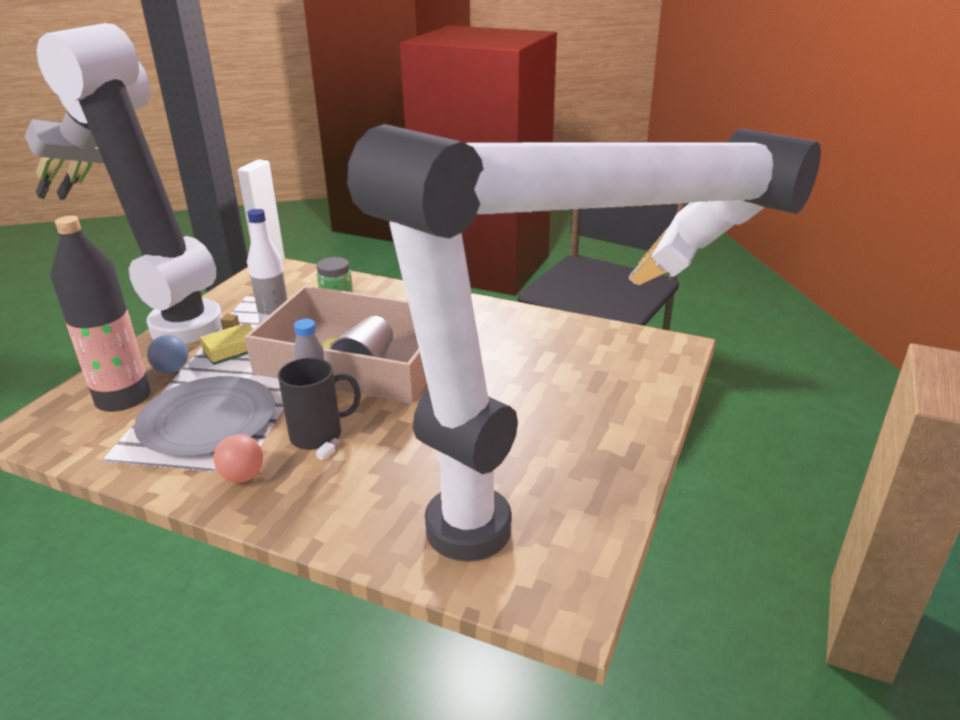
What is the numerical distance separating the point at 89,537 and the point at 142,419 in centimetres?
132.7

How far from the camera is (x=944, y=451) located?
4.869ft

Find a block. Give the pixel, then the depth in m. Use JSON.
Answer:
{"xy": [229, 321], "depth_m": 1.436}

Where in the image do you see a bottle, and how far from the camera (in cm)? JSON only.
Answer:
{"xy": [97, 320], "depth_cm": 114.8}

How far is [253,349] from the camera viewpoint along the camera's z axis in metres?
1.290

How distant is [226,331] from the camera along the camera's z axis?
138.6 cm

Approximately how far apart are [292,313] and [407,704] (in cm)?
99.3

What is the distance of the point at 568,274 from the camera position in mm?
2694

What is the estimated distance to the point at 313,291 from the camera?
1.434 meters

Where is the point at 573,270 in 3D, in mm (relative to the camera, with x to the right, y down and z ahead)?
(334, -319, 2721)

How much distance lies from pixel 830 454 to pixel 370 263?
7.636 ft

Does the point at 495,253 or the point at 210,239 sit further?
the point at 495,253

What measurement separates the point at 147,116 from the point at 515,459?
3.963 meters

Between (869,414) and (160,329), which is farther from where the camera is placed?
(869,414)

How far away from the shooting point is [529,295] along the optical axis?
256.1 centimetres

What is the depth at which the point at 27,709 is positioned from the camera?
179.6 centimetres

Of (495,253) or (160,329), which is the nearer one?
(160,329)

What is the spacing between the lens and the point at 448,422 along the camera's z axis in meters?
0.860

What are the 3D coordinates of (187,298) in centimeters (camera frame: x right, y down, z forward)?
(-53.5, -11.2, 139.4)
